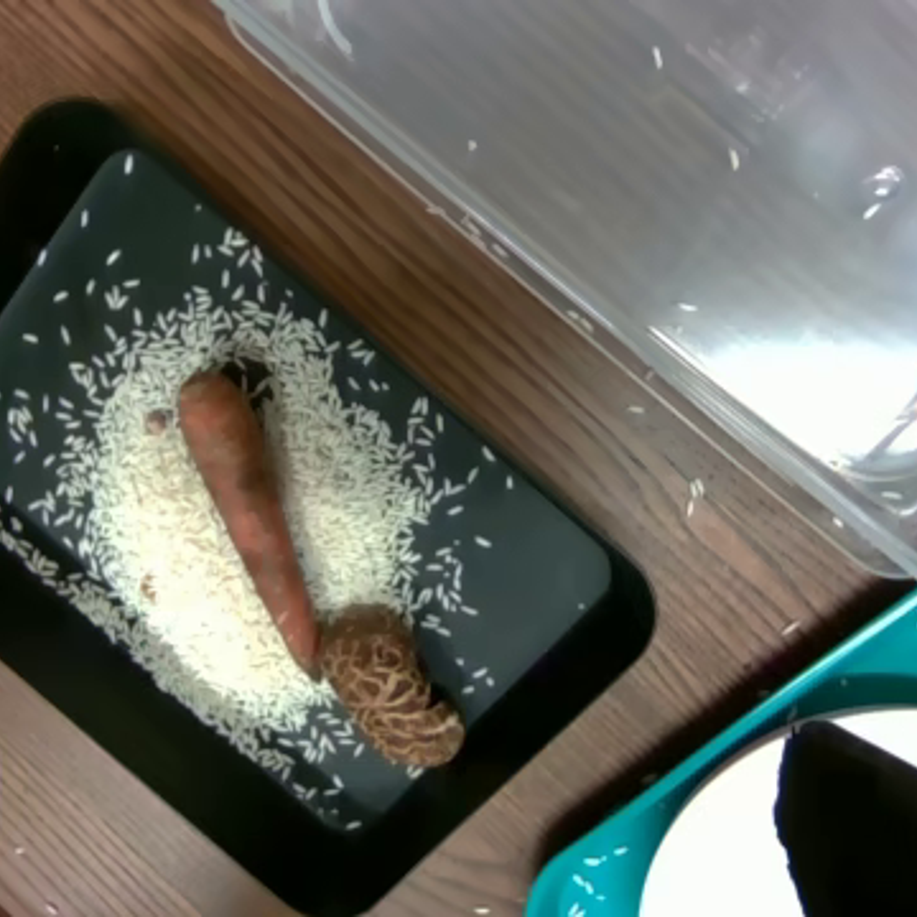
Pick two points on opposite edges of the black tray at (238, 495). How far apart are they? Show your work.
Real size ≈ 18.8 cm
Edges: (53, 708), (373, 341)
Size in the image = √((373 − 53)² + (708 − 341)²) = 487 px
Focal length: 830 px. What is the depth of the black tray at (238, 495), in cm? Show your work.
Depth = focal length × real size / size in the image = 830 × 18.8 / 487 = 32.0 cm
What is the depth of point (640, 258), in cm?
28.6
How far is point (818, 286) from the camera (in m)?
0.278
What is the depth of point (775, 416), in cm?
28.8
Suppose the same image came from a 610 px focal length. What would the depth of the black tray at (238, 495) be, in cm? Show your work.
Depth = focal length × real size / size in the image = 610 × 18.8 / 487 = 23.5 cm
